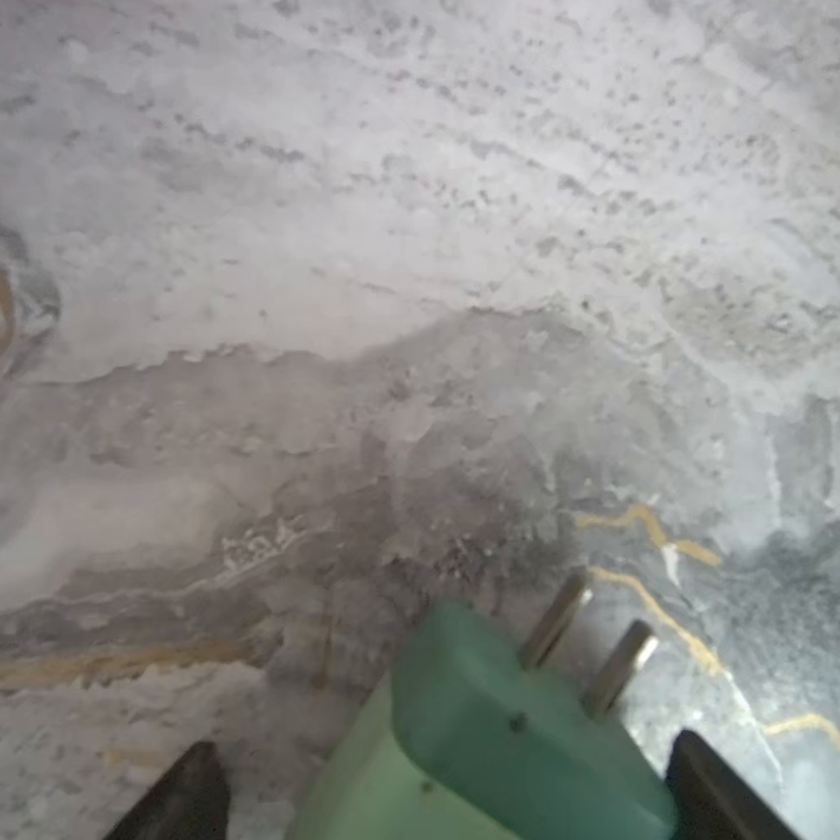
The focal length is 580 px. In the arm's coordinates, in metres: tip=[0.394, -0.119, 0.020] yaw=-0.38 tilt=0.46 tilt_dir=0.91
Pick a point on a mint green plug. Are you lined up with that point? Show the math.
Mint green plug: pixel (465, 791)
Going straight down, the gripper lands at: (447, 756)
Gap right in the image ≈ -0.001 m
Gap up in the image ≈ 0.008 m (measured parallel to the ground, though from here the point appears below the landing spot)
Image right, in the arm's axes = (cos(yaw), sin(yaw)) = (cos(-0.38), sin(-0.38)) = (0.929, -0.371)
Image up, in the arm's axes = (-sin(yaw), cos(yaw)) = (0.371, 0.929)
Move = gap right · image right + gap up · image up = -0.001 · (0.929, -0.371) + 0.008 · (0.371, 0.929) = (0.002, 0.008) m
Goal = tip + move = (0.394, -0.119) + (0.002, 0.008) = (0.396, -0.111) m
Length of the move = √(0.002² + 0.008²) = 0.008 m
Lined up (within 0.02 m)? 0.008 < 0.02, so yes
